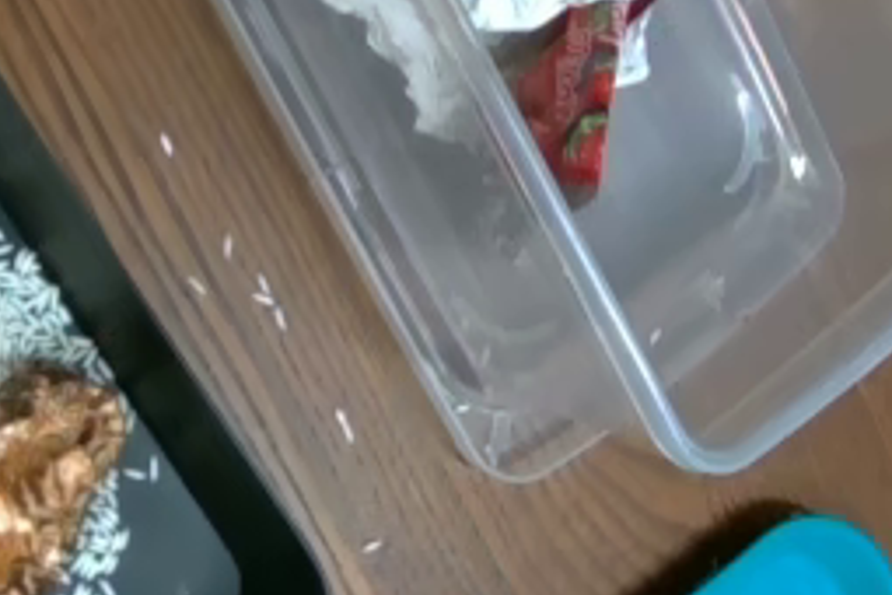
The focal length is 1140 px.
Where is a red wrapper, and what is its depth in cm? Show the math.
Position in the image: (564, 89)
Edges: (521, 74), (609, 99)
Size in pixels = sqrt((609 - 521)**2 + (99 - 74)**2) = 91 px
Real size ~ 2.7 cm
Depth = focal length * real size / size in pixels = 1140 * 2.7 / 91 = 33.8 cm
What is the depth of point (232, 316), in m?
0.331
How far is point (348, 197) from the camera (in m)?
0.344
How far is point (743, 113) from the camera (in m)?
0.416
